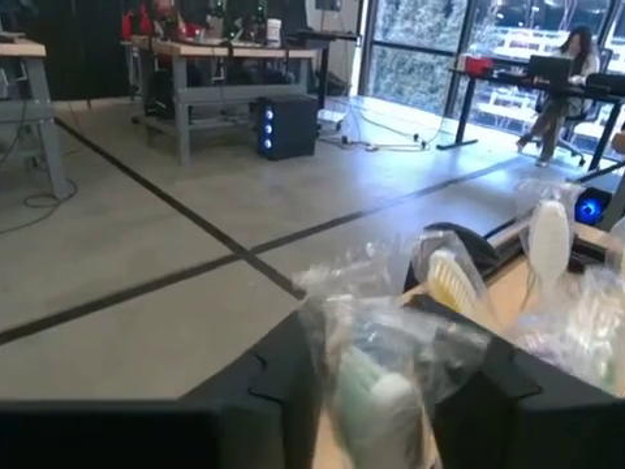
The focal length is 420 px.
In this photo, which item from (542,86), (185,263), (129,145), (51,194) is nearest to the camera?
(185,263)

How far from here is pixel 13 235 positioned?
2180mm

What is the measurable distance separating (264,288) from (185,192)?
1216 mm

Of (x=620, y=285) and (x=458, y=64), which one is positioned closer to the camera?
(x=620, y=285)

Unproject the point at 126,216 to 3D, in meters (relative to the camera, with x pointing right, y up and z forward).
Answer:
(-1.050, 0.099, 2.440)

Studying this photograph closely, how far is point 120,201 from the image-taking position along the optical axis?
2612mm

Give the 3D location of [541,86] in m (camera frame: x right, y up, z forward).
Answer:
(1.787, 1.155, 3.194)

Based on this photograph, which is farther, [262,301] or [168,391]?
[262,301]

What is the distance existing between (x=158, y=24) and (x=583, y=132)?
3671 mm

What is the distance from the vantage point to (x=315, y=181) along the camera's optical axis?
10.349 feet

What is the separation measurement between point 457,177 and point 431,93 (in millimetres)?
1859

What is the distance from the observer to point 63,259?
2.00 meters

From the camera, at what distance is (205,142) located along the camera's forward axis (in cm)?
381.7

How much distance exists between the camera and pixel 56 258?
2012mm

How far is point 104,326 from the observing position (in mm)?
1618

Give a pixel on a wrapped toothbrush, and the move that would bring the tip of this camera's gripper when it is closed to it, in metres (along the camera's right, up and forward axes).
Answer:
(373, 379), offset (-0.005, -0.006, -0.033)

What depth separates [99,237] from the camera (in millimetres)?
2210

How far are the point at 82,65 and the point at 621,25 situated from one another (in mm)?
4948
